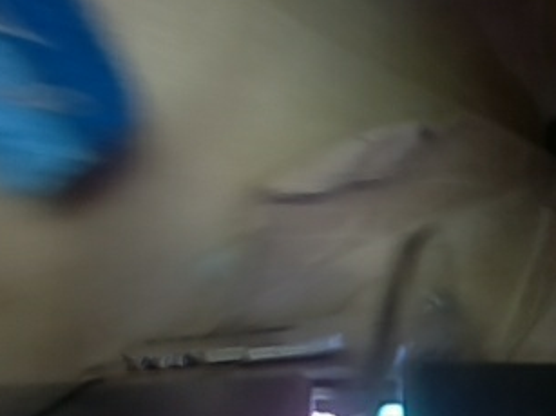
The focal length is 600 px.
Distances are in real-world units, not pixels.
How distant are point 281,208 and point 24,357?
4.8cm

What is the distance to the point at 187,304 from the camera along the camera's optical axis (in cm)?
10.4

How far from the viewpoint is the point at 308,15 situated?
0.347 ft

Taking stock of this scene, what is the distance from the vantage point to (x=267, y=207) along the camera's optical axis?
106mm

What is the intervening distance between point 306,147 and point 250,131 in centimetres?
1.0

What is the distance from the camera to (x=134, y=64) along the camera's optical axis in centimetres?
10.0

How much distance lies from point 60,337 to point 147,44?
0.05 metres

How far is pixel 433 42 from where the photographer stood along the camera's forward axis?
0.354 feet

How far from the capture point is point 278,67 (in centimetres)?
10.6

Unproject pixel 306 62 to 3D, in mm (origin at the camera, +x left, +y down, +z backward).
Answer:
(-5, -26, -107)

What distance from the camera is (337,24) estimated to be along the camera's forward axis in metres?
0.11

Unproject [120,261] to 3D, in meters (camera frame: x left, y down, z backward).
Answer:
(0.026, 0.009, -0.102)

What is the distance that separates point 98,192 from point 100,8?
3.0 cm

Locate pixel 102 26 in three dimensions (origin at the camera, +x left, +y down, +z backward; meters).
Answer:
(0.028, -0.029, -0.097)

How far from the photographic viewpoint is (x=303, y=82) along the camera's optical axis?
0.11 metres

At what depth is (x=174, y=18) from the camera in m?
0.10
